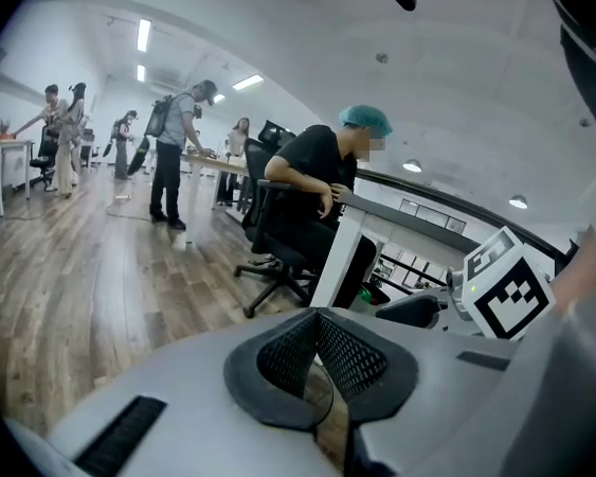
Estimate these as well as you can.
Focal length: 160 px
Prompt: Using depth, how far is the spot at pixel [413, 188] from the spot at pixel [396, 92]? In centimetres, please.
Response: Best guess: 348cm.

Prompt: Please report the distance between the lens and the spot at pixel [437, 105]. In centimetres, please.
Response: The spot at pixel [437, 105] sits about 209cm away.

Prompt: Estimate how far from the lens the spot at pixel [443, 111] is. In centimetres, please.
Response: It's 216cm away.

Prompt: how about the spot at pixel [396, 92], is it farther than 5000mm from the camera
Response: no

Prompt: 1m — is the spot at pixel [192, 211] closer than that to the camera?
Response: no

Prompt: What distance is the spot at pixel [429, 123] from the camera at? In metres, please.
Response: Somewhere near 2.70m.

